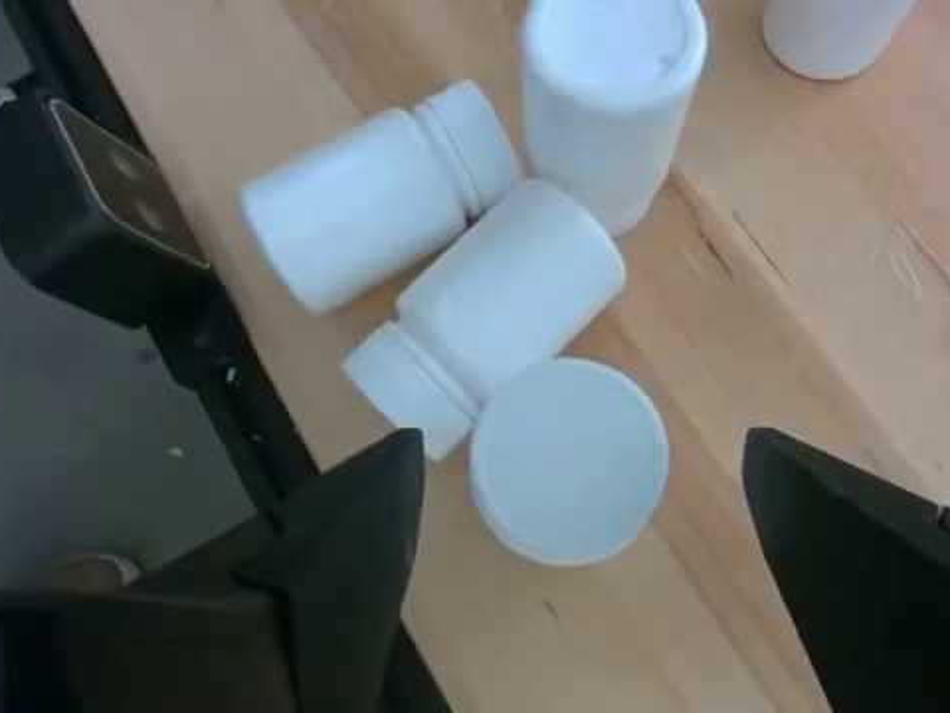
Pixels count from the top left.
1. Between the bottle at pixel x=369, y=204 and the round cap at pixel x=408, y=387, which one is actually smaller?
[A] the round cap
[B] the bottle
[A] the round cap
2. To reach the bottle, which vertical direction in the picture must the round cap at pixel x=408, y=387 travel?
[A] up
[B] down
[A] up
